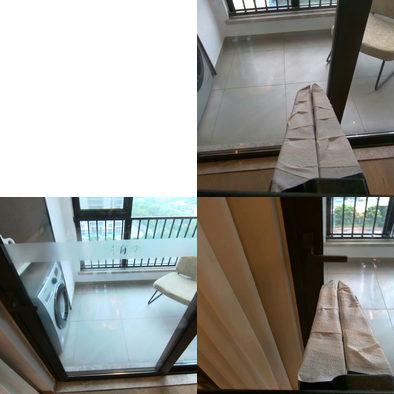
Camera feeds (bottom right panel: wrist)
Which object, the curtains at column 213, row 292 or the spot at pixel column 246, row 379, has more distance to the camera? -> the spot at pixel column 246, row 379
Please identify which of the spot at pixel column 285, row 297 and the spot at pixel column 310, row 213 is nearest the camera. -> The nearer one is the spot at pixel column 310, row 213.
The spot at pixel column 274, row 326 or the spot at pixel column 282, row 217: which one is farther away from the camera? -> I think the spot at pixel column 274, row 326.
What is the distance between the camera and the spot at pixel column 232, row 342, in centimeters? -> Looks like 51.8 cm.
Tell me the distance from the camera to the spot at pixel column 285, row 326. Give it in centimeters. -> I'd estimate 63.7 cm.
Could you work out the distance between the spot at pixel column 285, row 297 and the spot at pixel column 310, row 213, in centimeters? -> About 24.4 cm.
